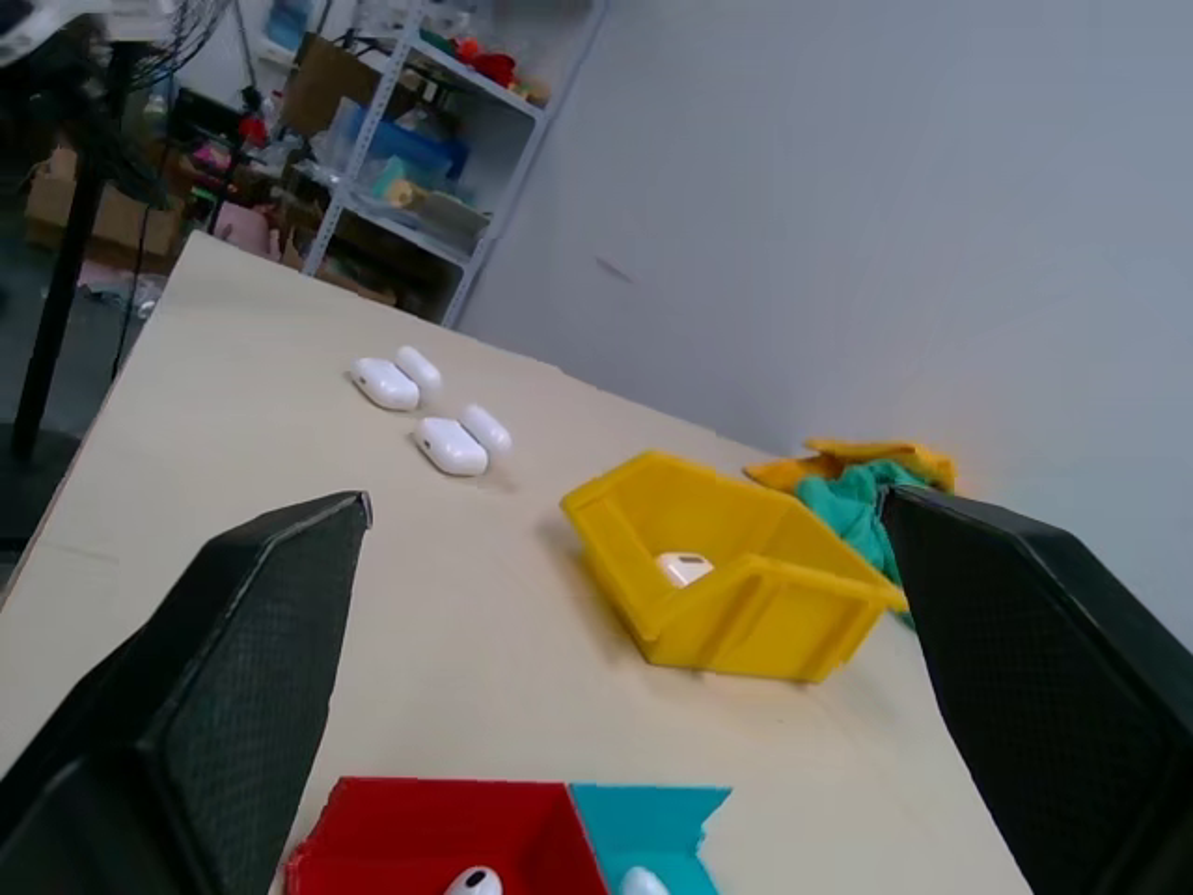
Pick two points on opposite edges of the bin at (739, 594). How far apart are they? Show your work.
True size ≈ 18.9 cm
Edge pixels: (602, 474), (829, 674)
Size in the image = √((829 - 602)² + (674 - 474)²) = 303 px
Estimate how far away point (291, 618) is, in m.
0.074
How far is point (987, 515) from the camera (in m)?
0.081
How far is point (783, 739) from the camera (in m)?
0.403
